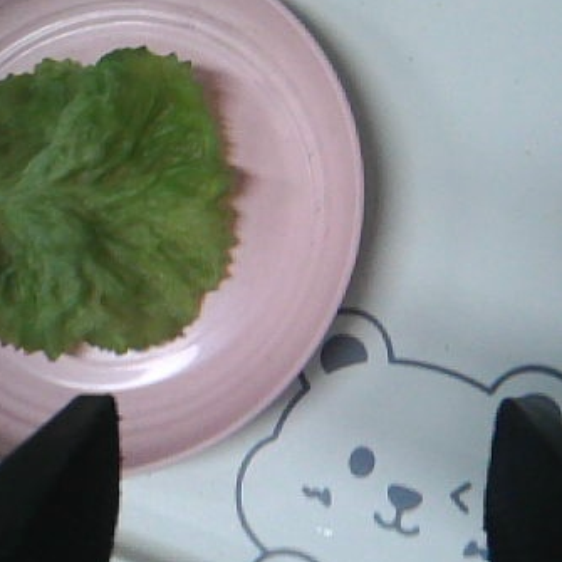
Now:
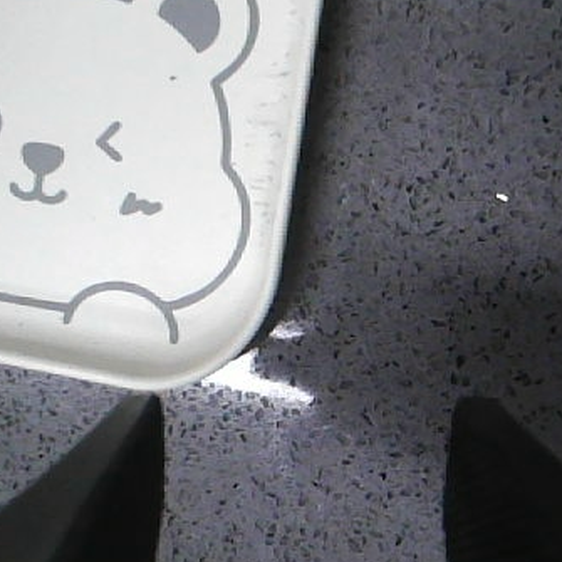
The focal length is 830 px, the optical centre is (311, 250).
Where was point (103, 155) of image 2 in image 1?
[454, 506]
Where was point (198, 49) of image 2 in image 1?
hidden
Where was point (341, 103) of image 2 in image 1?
out of view
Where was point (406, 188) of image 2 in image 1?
out of view
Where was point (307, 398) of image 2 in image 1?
out of view
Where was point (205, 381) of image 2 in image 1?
out of view
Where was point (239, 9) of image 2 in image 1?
out of view
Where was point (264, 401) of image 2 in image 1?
out of view
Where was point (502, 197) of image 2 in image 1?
out of view
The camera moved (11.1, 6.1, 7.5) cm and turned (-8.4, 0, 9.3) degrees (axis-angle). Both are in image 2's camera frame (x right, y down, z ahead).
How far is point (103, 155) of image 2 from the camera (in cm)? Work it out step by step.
Match in image 1: (454, 506)
Lens distortion: small
With the camera's turn undone = (454, 506) rotated by (8.4, 0, -9.3) degrees = (478, 353)
Disparity in x = 478 - 103 = 375 px
Pixels from centre = 478 - 311 = 167 px
Depth = (focal length × move right - pixels from centre × move ahead) / disparity = (830 × 11.1 - 167 × 7.5) / 375 = (9213 - 1252.5) / 375 = 7960.5 / 375 = 21.2 cm
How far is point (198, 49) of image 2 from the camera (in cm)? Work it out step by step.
Match in image 1: hidden, so can't triangulate
Depth ≈ 20.9 cm
